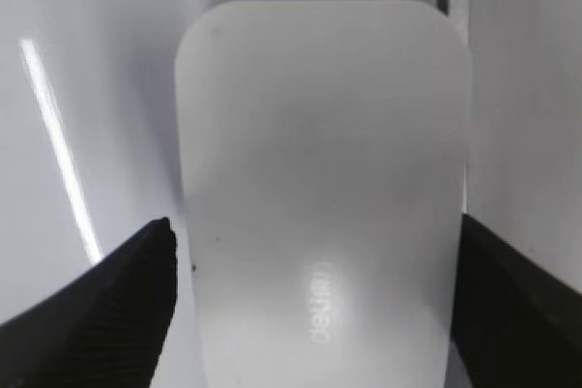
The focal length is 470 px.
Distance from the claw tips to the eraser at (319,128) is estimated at 0.035 m.
